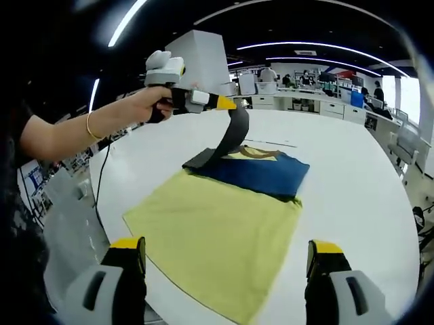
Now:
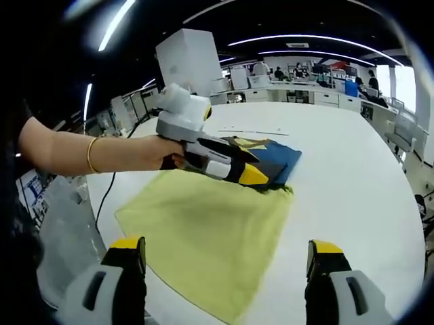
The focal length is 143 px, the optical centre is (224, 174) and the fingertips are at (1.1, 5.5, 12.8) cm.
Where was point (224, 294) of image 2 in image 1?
[236, 297]
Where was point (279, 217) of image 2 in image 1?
[289, 227]
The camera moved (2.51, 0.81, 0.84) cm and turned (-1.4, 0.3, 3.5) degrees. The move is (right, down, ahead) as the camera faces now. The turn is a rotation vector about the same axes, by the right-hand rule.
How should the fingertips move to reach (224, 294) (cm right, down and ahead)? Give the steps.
Match in image 1: (236, 297)
Lens distortion: too large to triangulate
Estimated depth ≈ 13.2 cm
Right of the camera ≈ 0.1 cm
Down from the camera ≈ 15.0 cm
Offset = (right, down, depth) - fingertips = (0.1, 15.0, 13.2) - (1.1, 5.5, 12.8) = (-1.0, 9.5, 0.4) cm
Would the fingertips close on that exact spot? no
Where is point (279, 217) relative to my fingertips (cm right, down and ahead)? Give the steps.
Match in image 1: (289, 227)
Lens distortion: too large to triangulate
Estimated depth ≈ 20.9 cm
Right of the camera ≈ 8.8 cm
Down from the camera ≈ 6.8 cm
Offset = (right, down, depth) - fingertips = (8.8, 6.8, 20.9) - (1.1, 5.5, 12.8) = (7.7, 1.3, 8.1) cm
Would the fingertips close on that exact spot? no
